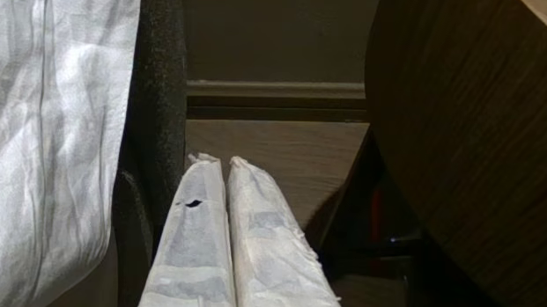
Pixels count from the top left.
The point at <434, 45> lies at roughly 289 millimeters from the camera.
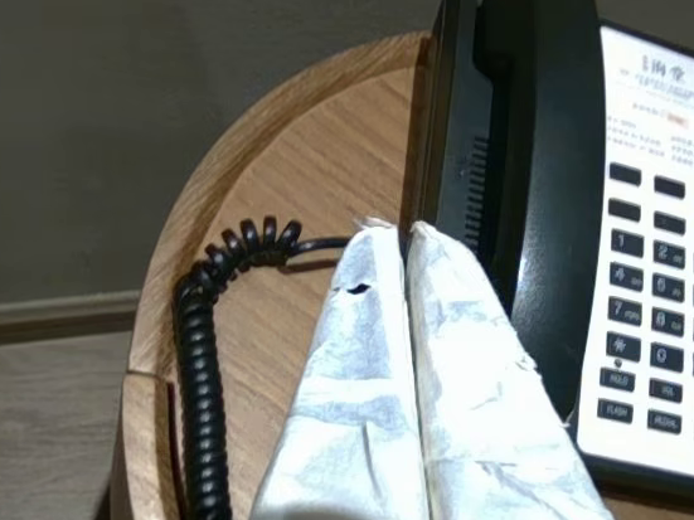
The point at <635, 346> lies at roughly 335 millimeters from the camera.
